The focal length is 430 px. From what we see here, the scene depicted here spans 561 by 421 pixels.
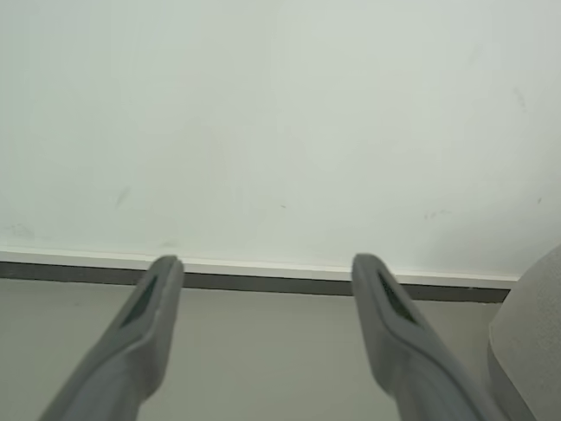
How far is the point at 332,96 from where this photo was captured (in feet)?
2.083

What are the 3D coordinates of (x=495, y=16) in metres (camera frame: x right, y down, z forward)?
(0.302, -0.274, 0.611)

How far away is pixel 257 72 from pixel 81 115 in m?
0.257

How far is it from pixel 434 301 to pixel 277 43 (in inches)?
23.55

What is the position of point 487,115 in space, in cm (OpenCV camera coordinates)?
(32.7, -15.1, 69.5)

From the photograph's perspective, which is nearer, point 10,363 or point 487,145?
point 10,363

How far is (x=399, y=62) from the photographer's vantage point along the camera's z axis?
0.625 m

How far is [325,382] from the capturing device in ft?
2.183

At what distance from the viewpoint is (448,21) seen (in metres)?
0.603

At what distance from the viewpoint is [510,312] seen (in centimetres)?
63.2

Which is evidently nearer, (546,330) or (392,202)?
(546,330)

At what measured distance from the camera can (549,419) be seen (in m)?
0.547

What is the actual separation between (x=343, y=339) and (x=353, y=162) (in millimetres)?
304

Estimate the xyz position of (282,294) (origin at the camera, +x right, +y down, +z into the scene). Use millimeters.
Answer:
(2, 159, 821)

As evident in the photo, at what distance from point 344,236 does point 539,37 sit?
42.7 cm

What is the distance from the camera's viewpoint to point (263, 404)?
0.614m

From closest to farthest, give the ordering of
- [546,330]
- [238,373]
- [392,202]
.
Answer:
[546,330]
[238,373]
[392,202]

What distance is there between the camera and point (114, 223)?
69.2 centimetres

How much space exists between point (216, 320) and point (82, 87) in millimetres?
424

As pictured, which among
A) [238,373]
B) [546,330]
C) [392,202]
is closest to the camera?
[546,330]

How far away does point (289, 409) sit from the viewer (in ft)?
2.015

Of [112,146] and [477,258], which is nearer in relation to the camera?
[112,146]

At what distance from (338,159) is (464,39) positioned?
0.248 meters
